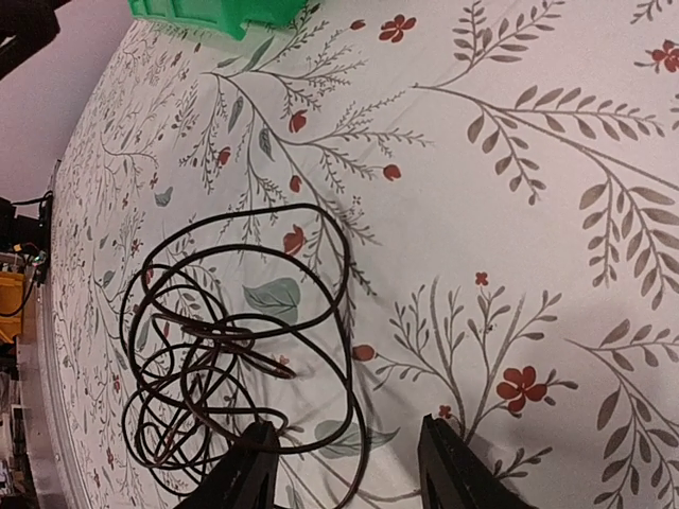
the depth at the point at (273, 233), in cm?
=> 14.9 cm.
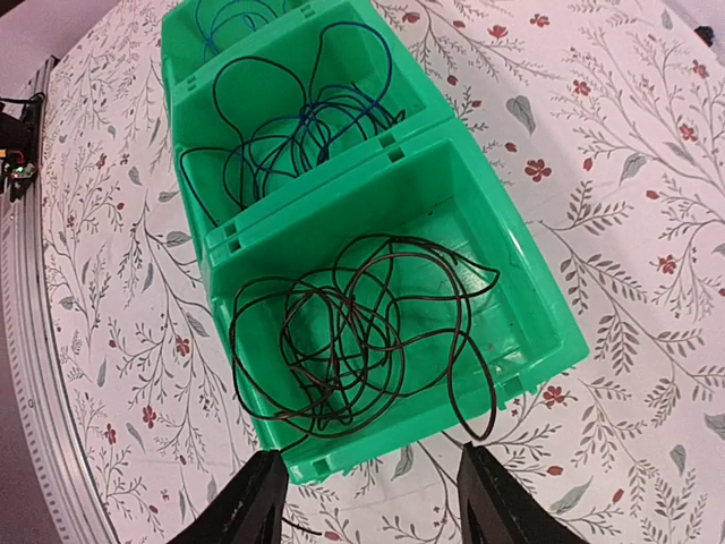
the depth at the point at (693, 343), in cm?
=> 18.1 cm.
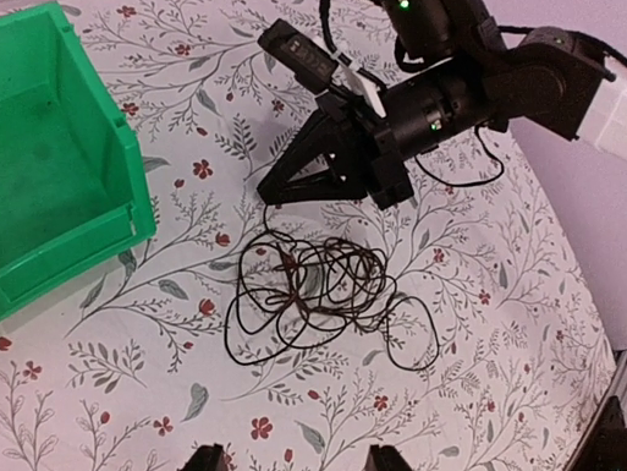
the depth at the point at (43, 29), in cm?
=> 22.7 cm.
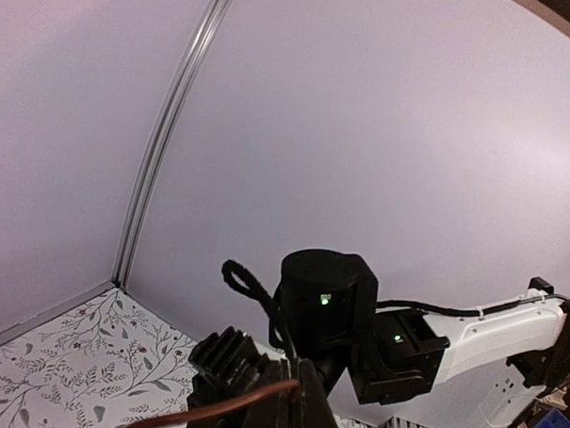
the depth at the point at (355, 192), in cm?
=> 56.9 cm.
